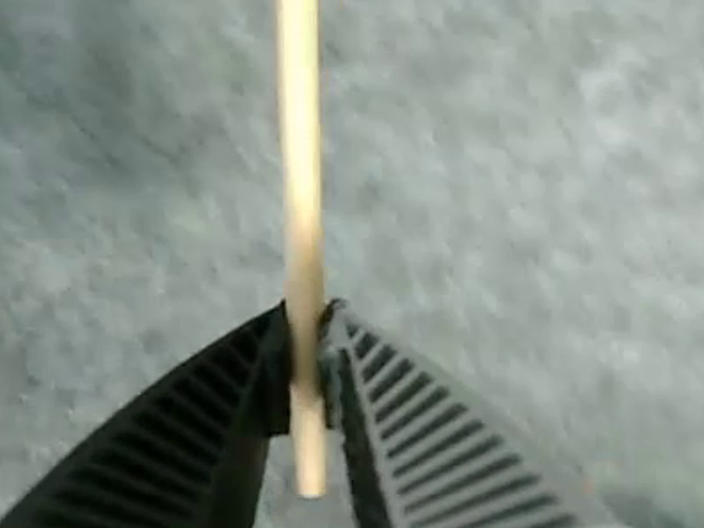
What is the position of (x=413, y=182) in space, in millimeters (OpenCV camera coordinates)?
(12, -16, 158)

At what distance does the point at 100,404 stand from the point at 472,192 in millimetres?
97

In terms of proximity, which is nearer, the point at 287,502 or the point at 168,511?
the point at 168,511

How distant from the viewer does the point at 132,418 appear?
0.10 metres

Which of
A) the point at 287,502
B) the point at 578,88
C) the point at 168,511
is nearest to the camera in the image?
the point at 168,511

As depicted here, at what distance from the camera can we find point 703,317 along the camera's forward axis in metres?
0.16

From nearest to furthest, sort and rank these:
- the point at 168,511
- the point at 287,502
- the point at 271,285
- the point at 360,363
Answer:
the point at 168,511 < the point at 360,363 < the point at 271,285 < the point at 287,502

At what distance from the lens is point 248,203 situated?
0.16 m

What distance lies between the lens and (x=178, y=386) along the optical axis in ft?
0.36

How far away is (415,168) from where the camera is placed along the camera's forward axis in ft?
0.51

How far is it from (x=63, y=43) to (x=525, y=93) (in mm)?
90

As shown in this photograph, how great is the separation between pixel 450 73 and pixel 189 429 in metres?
0.08

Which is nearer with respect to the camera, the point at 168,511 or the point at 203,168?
the point at 168,511

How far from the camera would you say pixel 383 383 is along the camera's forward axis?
11.0cm

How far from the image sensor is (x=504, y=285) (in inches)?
6.44

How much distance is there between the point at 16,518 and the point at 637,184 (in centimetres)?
12.0

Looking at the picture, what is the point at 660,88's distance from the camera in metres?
0.15

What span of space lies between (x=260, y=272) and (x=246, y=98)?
0.120 feet

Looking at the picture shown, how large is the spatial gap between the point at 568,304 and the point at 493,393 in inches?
0.99

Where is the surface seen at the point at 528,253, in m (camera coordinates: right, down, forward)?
(0.035, -0.002, 0.161)

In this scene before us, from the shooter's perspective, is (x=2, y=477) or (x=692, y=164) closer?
(x=692, y=164)

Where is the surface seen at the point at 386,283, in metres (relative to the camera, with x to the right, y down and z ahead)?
(0.007, 0.004, 0.166)

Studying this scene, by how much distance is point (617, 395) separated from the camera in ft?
0.56
